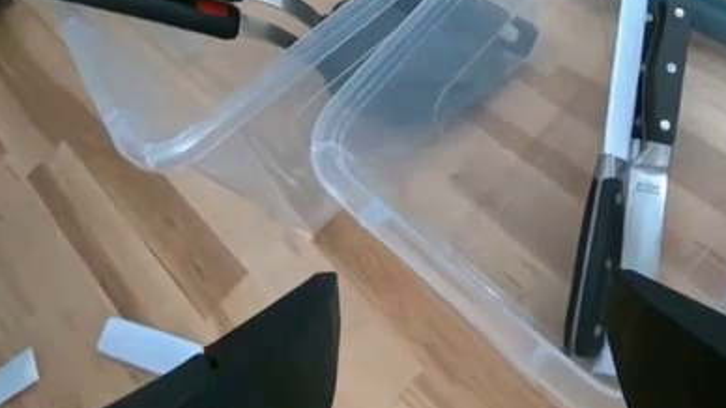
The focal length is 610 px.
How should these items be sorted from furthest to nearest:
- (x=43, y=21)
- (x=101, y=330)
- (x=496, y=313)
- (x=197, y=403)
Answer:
(x=43, y=21), (x=101, y=330), (x=496, y=313), (x=197, y=403)

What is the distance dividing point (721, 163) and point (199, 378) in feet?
1.190

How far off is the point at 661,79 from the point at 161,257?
0.363m

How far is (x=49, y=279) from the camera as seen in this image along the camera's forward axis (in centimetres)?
49.2

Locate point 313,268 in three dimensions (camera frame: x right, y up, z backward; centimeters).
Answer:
(-3.2, -4.3, -41.5)

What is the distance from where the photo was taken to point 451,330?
0.366 metres

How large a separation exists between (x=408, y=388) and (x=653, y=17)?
274 mm

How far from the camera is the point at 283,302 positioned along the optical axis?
3.66 inches

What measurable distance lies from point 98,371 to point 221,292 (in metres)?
0.104

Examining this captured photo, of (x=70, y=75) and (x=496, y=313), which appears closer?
(x=496, y=313)

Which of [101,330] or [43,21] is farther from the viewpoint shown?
[43,21]

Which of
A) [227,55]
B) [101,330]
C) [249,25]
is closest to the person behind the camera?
[249,25]

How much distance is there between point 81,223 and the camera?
1.649 feet

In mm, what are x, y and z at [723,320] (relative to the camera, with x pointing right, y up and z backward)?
(50, -16, -79)

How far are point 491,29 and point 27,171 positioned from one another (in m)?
0.434

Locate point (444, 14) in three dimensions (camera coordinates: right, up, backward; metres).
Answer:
(0.038, 0.087, -0.271)

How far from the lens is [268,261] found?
1.410 feet

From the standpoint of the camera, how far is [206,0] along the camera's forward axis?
1.251ft

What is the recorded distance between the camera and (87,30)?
35.4cm

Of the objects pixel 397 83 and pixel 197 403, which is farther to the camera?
pixel 397 83

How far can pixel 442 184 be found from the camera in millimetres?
404

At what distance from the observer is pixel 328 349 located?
95 millimetres

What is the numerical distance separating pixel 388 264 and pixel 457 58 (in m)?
0.153
